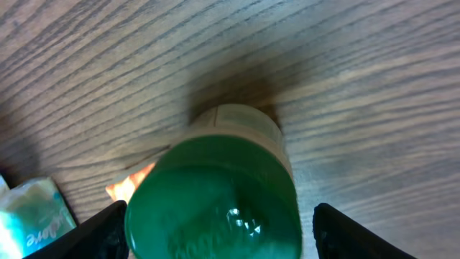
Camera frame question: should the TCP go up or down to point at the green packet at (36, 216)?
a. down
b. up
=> a
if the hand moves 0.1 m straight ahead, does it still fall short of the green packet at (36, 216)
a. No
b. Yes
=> a
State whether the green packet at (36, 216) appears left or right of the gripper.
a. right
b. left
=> b
